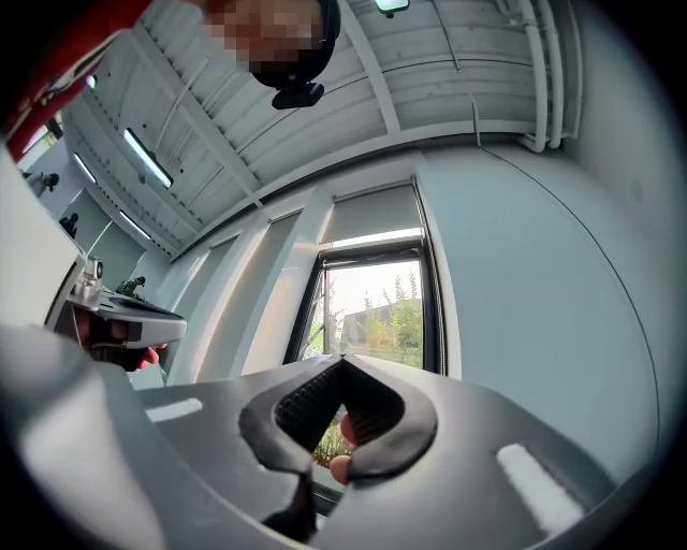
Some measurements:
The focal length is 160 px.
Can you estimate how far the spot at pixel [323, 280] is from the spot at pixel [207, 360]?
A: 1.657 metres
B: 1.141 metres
B: 1.141 metres
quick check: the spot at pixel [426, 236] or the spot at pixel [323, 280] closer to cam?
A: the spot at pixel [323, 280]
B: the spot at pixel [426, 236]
B: the spot at pixel [426, 236]
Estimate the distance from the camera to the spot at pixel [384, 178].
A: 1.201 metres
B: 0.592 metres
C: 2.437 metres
A: 1.201 metres
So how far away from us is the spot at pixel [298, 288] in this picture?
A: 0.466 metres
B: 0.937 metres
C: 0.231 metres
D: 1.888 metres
B: 0.937 metres
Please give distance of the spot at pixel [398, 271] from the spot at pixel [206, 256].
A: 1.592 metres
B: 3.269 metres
B: 3.269 metres
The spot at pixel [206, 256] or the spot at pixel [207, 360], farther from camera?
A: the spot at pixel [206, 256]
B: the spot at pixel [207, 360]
A: the spot at pixel [206, 256]
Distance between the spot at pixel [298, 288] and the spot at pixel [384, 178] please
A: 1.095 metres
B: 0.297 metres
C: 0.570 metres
A: 1.095 metres
